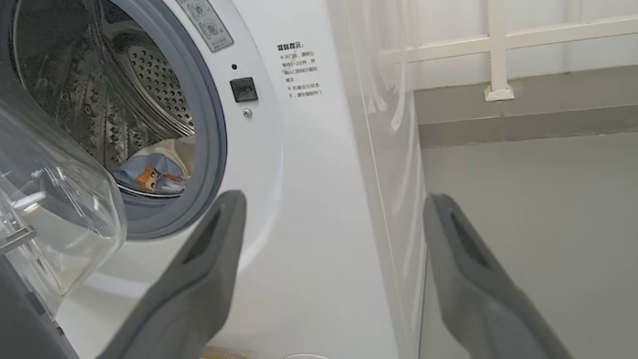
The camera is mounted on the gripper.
Operator: What is the depth value of the spot at (357,159)? Report lengths in centimetres. Roughly is fine. Just the number.
Robot: 38
Operator: What is the depth value of the spot at (329,153)? Report lengths in centimetres. Roughly is fine. Just the number.
Robot: 38
Operator: What is the depth value of the spot at (574,18)? Report lengths in centimetres. Roughly is fine. Just the number.
Robot: 101
